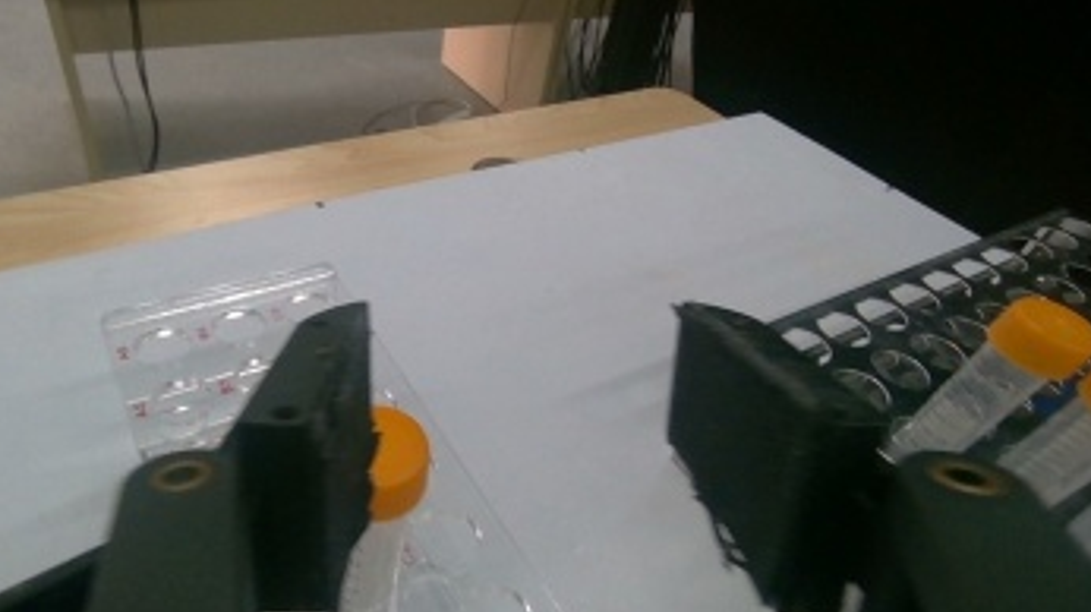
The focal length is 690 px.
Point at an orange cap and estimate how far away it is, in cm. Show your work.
Pixel: (1042, 335)
Opposite edges: (1018, 364), (1071, 310)
Size in pixels = sqrt((1071 - 1018)**2 + (364 - 310)**2) = 76 px
True size ~ 2.0 cm
Distance from the camera = focal length * true size / size in pixels = 690 * 2.0 / 76 = 18.2 cm
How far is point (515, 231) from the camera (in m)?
0.400
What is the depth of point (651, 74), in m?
1.489
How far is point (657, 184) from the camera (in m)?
0.461
